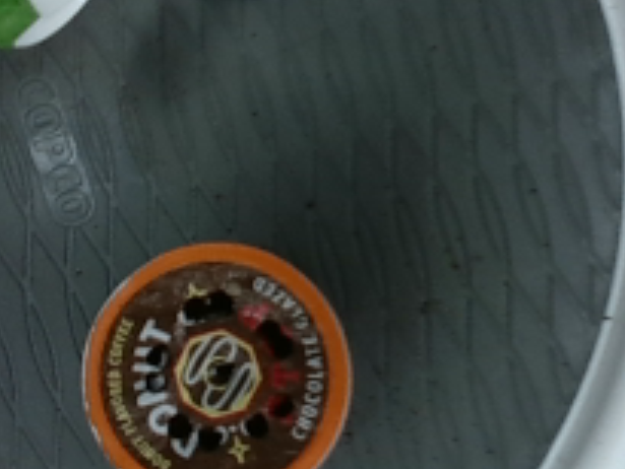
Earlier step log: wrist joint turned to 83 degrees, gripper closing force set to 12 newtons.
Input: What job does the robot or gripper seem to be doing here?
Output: Probably handling coffee pods
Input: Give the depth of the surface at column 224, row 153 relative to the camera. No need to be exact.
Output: 223mm
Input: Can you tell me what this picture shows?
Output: A coffee pod with an orange rim and a brown, punctured-looking lid sits on a dark grey textured surface with a pale raised edge, and part of a white and green item shows in the top left corner.
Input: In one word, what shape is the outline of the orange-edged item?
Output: Round
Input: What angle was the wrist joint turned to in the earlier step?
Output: The wrist joint was turned to 83 degrees.
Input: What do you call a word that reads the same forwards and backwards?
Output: A word that reads the same in both directions is called a palindrome.
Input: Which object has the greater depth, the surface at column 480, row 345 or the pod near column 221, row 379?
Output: the surface at column 480, row 345
